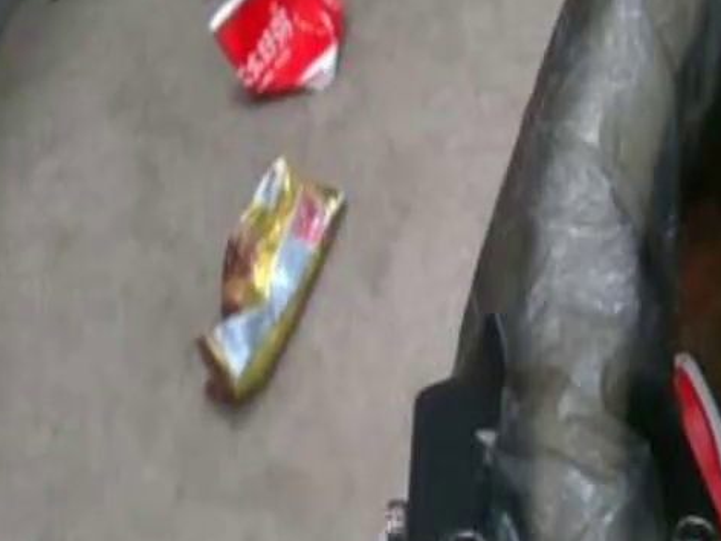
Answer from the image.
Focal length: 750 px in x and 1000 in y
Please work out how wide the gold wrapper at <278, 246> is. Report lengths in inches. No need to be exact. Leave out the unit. 3
